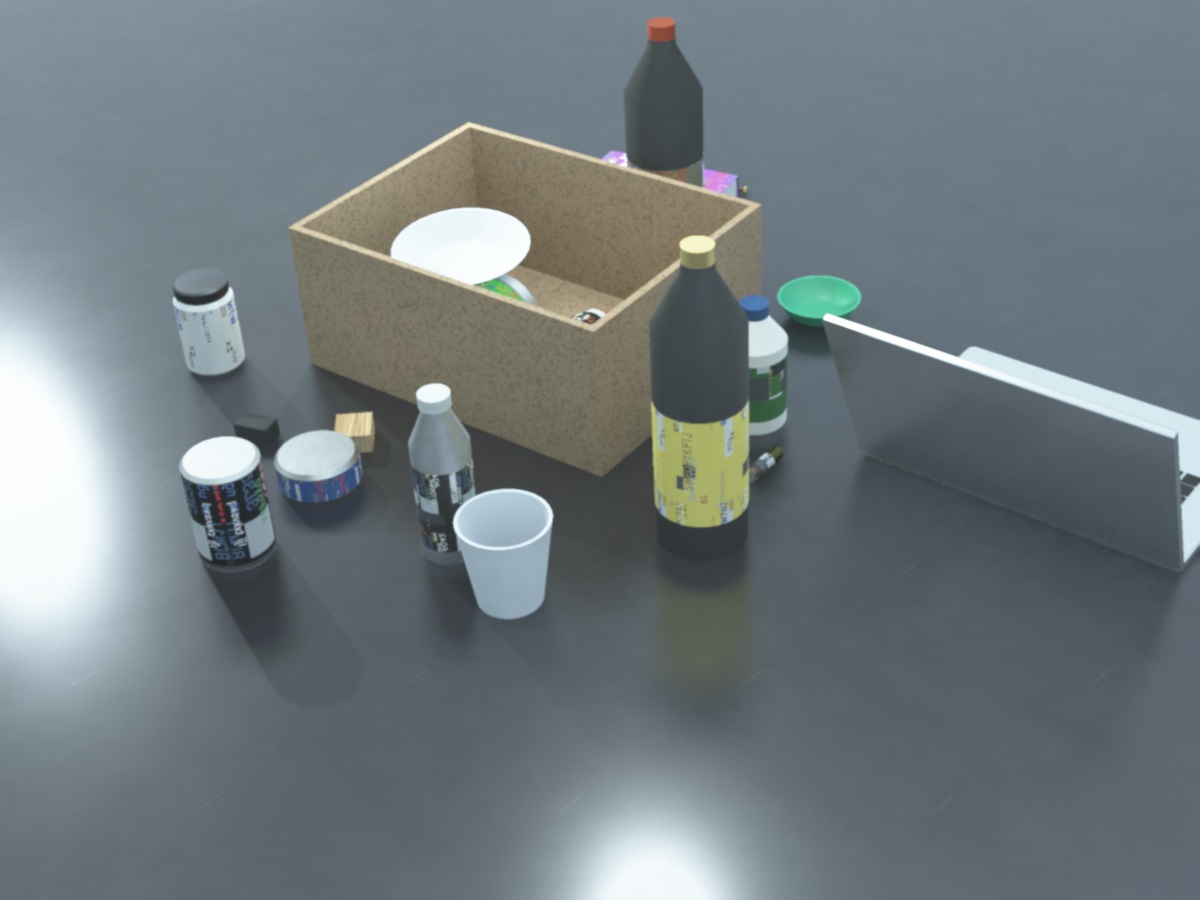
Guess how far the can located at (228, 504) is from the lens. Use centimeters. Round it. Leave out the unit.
162

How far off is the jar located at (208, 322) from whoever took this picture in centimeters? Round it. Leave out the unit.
191

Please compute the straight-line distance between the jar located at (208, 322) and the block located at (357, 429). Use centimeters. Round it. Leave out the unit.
23

